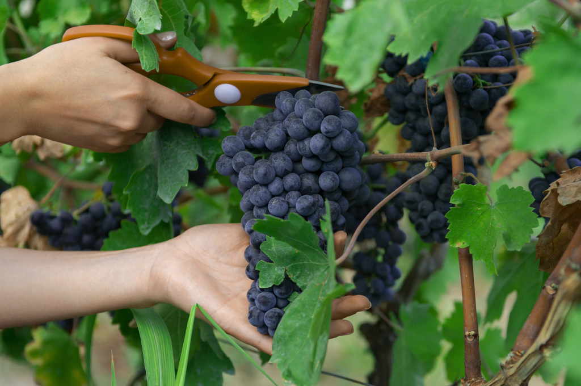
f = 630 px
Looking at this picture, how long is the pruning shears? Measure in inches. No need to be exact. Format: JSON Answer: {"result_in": 9}
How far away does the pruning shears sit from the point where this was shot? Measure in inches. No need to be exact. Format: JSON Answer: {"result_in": 19}
